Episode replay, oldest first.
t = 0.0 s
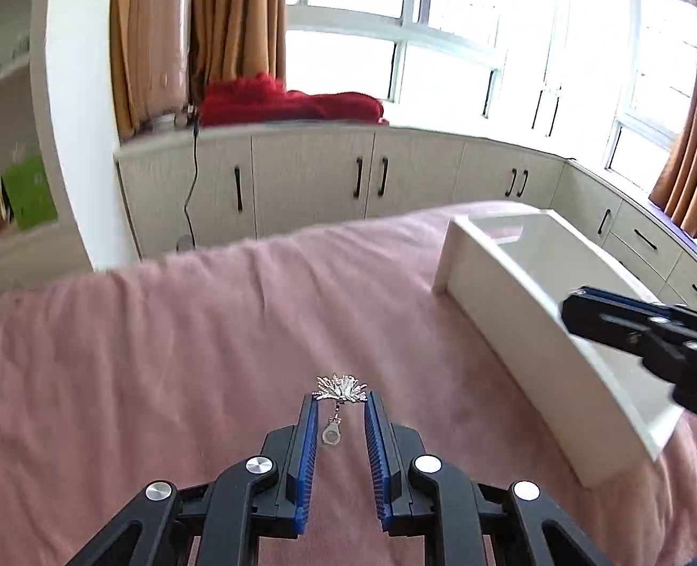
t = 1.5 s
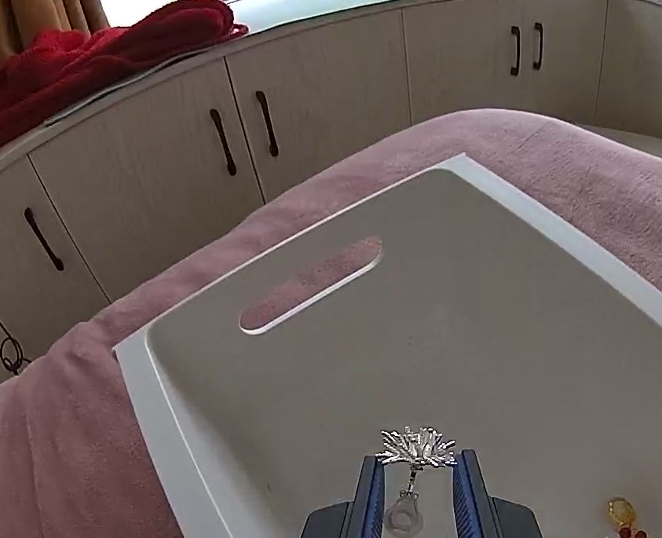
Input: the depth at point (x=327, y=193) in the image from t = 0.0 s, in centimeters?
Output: 96.1
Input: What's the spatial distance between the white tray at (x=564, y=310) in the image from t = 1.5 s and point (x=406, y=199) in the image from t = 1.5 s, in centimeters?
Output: 9.0
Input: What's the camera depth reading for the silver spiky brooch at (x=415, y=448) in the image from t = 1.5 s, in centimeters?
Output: 11.2
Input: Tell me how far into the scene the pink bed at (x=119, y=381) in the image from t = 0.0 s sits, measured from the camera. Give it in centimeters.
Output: 25.2
